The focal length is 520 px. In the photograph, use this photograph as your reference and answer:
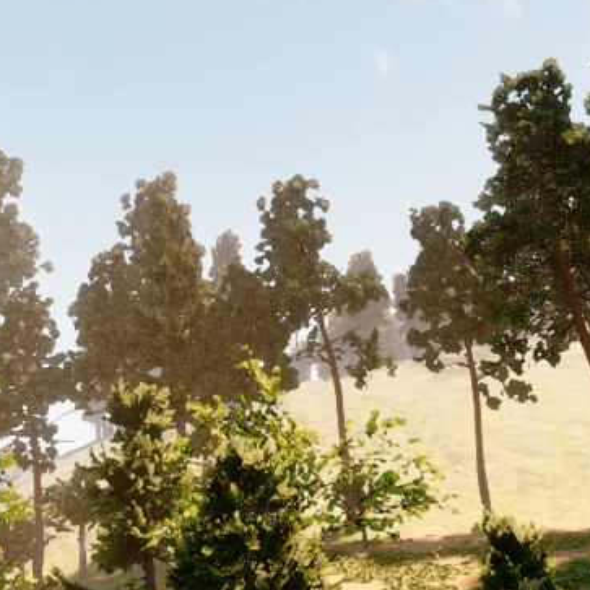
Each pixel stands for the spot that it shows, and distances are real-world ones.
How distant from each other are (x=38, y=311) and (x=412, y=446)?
44682 millimetres

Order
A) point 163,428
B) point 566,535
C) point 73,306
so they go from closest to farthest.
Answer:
point 163,428 → point 566,535 → point 73,306

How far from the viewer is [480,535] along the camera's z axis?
3288 cm

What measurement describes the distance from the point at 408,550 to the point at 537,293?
54.8 feet

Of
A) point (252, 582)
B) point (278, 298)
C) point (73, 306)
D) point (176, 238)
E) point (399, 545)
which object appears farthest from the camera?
point (73, 306)

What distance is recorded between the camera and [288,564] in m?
11.4

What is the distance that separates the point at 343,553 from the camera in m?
31.4

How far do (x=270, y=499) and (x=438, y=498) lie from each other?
3670 centimetres

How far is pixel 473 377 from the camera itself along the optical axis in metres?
37.1

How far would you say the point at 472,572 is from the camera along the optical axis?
23.0 meters

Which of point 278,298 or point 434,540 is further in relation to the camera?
point 278,298

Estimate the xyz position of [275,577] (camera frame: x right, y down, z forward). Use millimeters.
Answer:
(-414, 6043, 10821)

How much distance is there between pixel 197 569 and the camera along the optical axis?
10969mm

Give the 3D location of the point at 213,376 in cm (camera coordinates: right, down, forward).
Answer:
(-701, 711, 4465)

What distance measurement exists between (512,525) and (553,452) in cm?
4584

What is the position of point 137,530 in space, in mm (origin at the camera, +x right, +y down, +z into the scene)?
(-6106, 9171, 19779)

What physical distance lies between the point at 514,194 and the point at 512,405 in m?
47.4

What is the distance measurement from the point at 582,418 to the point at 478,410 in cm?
3091

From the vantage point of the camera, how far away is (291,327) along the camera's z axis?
40705 mm

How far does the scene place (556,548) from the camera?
2444 cm

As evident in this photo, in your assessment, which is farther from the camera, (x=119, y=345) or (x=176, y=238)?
(x=176, y=238)

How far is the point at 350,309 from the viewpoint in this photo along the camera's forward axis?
1656 inches

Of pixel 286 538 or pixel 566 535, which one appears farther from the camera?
pixel 566 535
